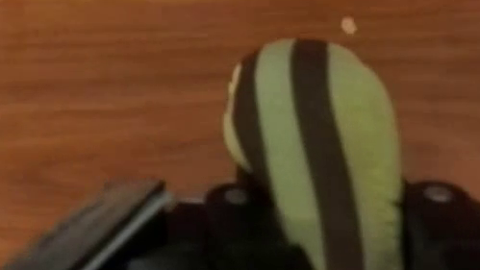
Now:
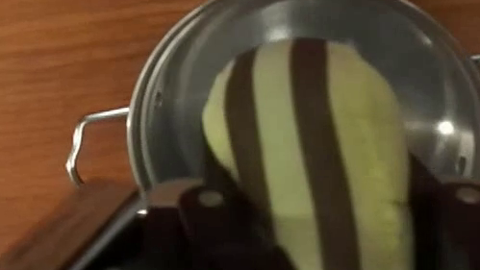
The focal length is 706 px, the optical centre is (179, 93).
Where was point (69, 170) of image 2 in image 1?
out of view
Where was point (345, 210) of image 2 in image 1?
on the gripper
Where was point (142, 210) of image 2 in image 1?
on the gripper
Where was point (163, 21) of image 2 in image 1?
out of view
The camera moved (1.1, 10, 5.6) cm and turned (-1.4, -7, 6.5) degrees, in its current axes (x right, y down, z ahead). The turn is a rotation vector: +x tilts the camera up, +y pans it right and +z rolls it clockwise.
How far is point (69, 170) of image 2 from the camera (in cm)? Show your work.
Match in image 1: out of view, so can't triangulate
Depth by eye ~ 25.0 cm
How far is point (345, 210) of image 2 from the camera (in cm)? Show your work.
Match in image 1: it moves with the camera, so can't triangulate
Depth by eye ~ 12.4 cm
